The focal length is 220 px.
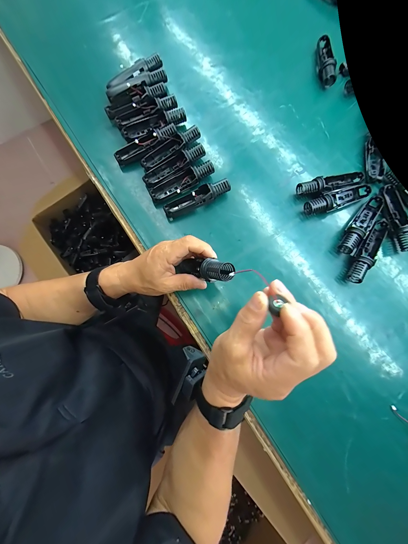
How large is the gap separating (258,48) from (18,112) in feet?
4.437

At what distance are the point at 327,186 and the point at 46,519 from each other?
0.513 metres

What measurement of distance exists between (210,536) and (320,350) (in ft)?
0.848

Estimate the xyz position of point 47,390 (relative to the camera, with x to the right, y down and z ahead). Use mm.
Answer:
(-161, 122, 223)

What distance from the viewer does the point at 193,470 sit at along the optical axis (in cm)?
25.8

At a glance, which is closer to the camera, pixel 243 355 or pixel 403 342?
pixel 243 355

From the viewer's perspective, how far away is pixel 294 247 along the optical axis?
1.253 feet

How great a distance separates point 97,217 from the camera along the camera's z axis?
92.0 cm

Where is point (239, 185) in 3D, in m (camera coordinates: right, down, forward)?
(0.066, -0.163, 0.406)

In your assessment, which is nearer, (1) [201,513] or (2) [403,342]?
(1) [201,513]

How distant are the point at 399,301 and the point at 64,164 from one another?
165.3cm

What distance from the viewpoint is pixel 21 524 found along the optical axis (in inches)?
5.61

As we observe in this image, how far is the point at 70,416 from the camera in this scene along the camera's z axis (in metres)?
0.223

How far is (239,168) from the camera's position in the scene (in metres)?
0.415

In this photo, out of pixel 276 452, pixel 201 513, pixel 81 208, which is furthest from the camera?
pixel 81 208

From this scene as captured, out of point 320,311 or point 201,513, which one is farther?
point 320,311

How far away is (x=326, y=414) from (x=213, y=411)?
0.668 ft

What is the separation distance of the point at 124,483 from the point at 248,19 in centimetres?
84.8

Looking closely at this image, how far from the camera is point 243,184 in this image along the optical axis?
0.405 meters

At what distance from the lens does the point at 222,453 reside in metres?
0.251

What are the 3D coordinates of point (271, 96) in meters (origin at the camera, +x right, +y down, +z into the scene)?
(0.139, -0.363, 0.448)

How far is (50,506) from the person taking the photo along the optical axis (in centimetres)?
16.2

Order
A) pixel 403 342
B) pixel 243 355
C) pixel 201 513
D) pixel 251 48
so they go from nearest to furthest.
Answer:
pixel 243 355 < pixel 201 513 < pixel 403 342 < pixel 251 48
